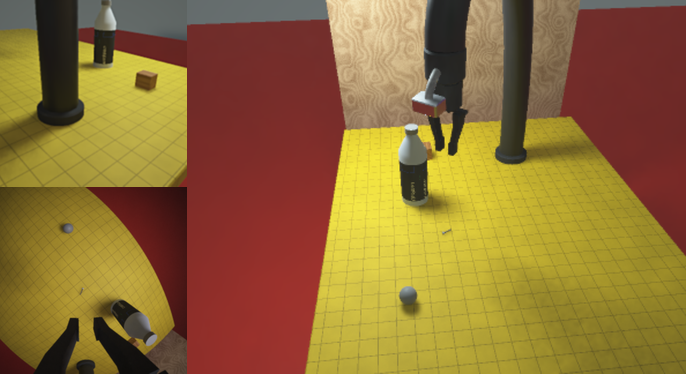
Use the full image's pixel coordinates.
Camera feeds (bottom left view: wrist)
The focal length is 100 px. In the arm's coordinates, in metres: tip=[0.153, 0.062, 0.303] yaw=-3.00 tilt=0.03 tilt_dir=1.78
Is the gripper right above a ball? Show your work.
Ball: at (67, 228)
Going straight down, the gripper lands at: (80, 288)
Error right in the picture ≈ -0.036 m
Error up in the picture ≈ 0.186 m
Picture right, in the arm's axes = (cos(yaw), sin(yaw)) = (cos(-3.00), sin(-3.00)) = (-0.990, -0.141)
Picture up, in the arm's axes = (-sin(yaw), cos(yaw)) = (0.141, -0.990)
Move = error right · picture right + error up · picture up = -0.036 · (-0.990, -0.141) + 0.186 · (0.141, -0.990) = (0.062, -0.179) m
Goal = tip + move = (0.153, 0.062) + (0.062, -0.179) = (0.215, -0.117) m
Distance to move = √(0.062² + (-0.179)²) = 0.189 m
Lined up (within 0.02 m)? 0.189 ≥ 0.02, so no
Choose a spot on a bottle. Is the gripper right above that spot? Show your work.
Bottle: at (133, 321)
Going straight down, the gripper lands at: (80, 288)
Error right in the picture ≈ 0.118 m
Error up in the picture ≈ -0.055 m
Picture right, in the arm's axes = (cos(yaw), sin(yaw)) = (cos(-3.00), sin(-3.00)) = (-0.990, -0.141)
Picture up, in the arm's axes = (-sin(yaw), cos(yaw)) = (0.141, -0.990)
Move = error right · picture right + error up · picture up = 0.118 · (-0.990, -0.141) + (-0.055) · (0.141, -0.990) = (-0.125, 0.038) m
Goal = tip + move = (0.153, 0.062) + (-0.125, 0.038) = (0.028, 0.100) m
Distance to move = √((-0.125)² + 0.038²) = 0.131 m
Lined up (within 0.02 m)? 0.131 ≥ 0.02, so no
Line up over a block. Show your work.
Block: at (134, 342)
Going straight down, the gripper lands at: (80, 288)
Error right in the picture ≈ 0.222 m
Error up in the picture ≈ -0.235 m
Picture right, in the arm's axes = (cos(yaw), sin(yaw)) = (cos(-3.00), sin(-3.00)) = (-0.990, -0.141)
Picture up, in the arm's axes = (-sin(yaw), cos(yaw)) = (0.141, -0.990)
Move = error right · picture right + error up · picture up = 0.222 · (-0.990, -0.141) + (-0.235) · (0.141, -0.990) = (-0.253, 0.201) m
Goal = tip + move = (0.153, 0.062) + (-0.253, 0.201) = (-0.100, 0.263) m
Distance to move = √((-0.253)² + 0.201²) = 0.323 m
Lined up already (within 0.02 m)? 0.323 ≥ 0.02, so no
